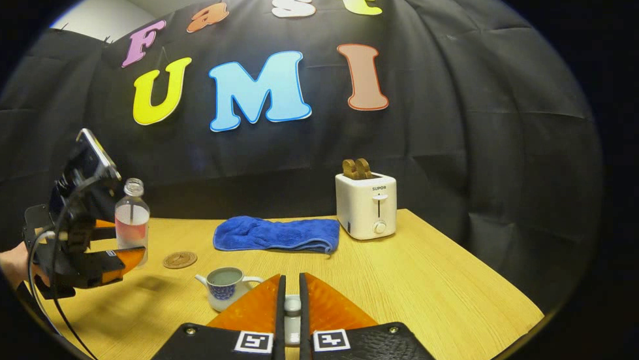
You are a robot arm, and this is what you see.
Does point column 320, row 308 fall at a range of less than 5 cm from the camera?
No.
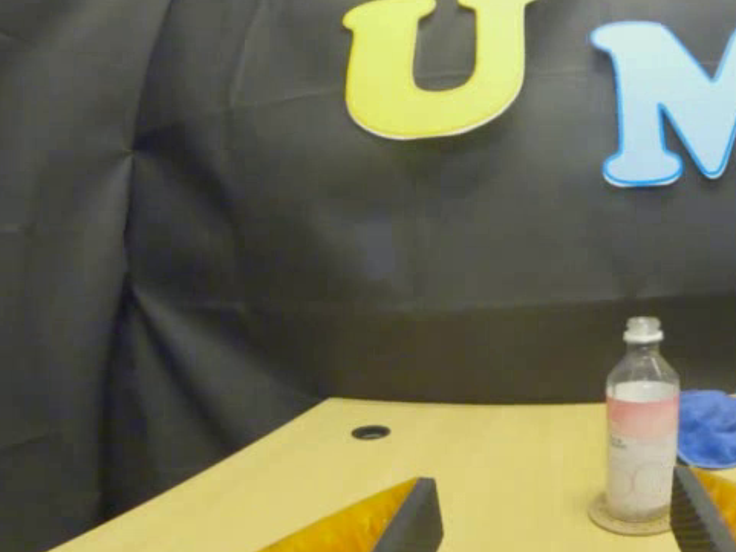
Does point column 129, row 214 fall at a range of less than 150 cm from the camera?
Yes.
